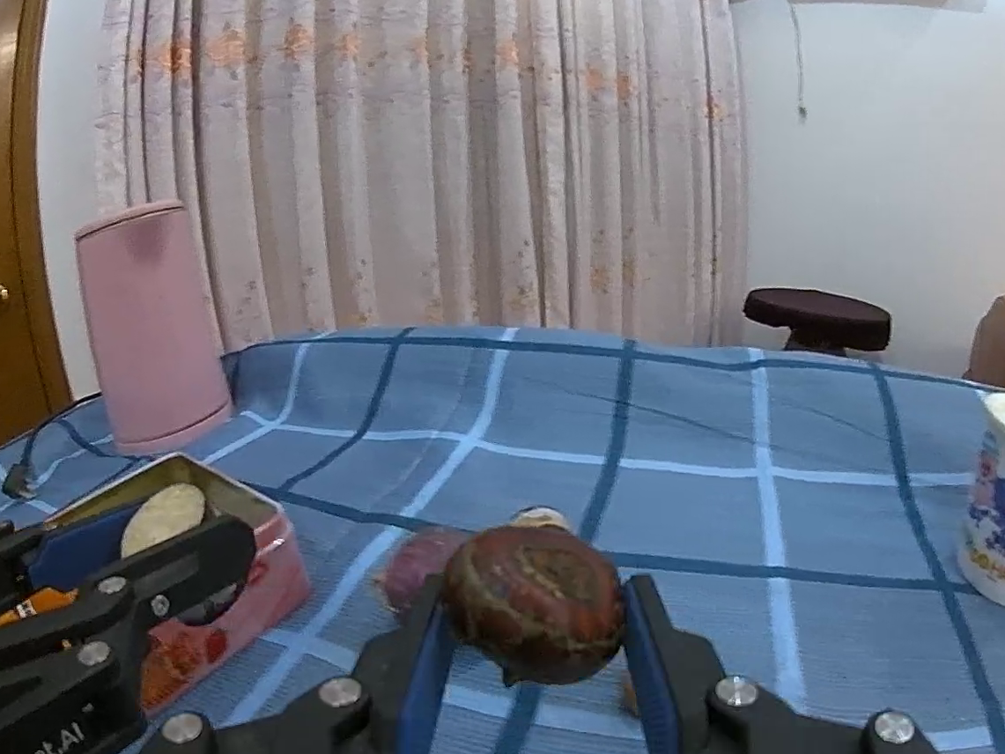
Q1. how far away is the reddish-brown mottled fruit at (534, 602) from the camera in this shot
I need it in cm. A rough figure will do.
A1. 10 cm

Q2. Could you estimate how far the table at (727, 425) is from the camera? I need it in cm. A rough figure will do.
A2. 37 cm

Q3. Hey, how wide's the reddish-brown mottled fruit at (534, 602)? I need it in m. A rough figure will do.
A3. 0.04 m

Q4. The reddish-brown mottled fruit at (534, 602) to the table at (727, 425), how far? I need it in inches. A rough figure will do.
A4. 12 in

